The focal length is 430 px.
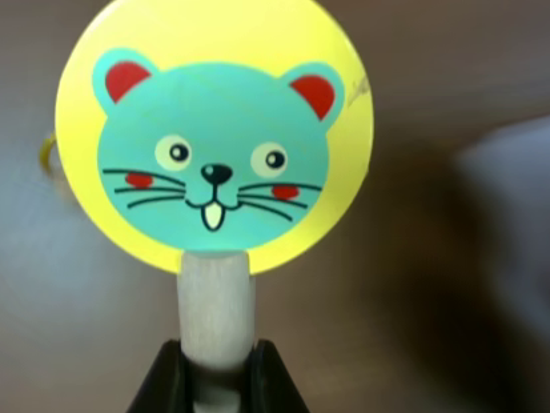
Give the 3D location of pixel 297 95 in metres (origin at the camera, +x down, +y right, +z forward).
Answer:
(-0.016, 0.003, 0.064)

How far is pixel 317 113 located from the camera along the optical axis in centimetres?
6.6

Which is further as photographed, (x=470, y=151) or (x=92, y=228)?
(x=470, y=151)

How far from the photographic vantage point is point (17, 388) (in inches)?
9.38

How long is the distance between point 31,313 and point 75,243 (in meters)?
0.050

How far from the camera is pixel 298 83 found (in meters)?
0.064

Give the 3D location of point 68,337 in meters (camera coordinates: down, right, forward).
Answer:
(0.078, -0.122, 0.242)

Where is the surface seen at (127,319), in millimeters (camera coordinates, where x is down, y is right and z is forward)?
(66, -87, 246)

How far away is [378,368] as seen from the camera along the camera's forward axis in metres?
0.258

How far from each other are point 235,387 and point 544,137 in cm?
26.0

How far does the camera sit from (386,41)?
26.5cm

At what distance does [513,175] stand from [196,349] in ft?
0.808

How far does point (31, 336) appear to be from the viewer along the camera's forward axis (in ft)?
0.787

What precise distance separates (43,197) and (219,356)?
0.210 meters

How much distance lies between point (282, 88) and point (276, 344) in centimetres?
21.4

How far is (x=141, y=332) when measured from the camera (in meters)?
0.246

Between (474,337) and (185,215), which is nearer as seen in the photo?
(185,215)

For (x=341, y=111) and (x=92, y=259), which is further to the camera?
(x=92, y=259)

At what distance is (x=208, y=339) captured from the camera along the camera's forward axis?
79mm

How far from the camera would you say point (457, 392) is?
10.32 inches

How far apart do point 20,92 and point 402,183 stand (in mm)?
234
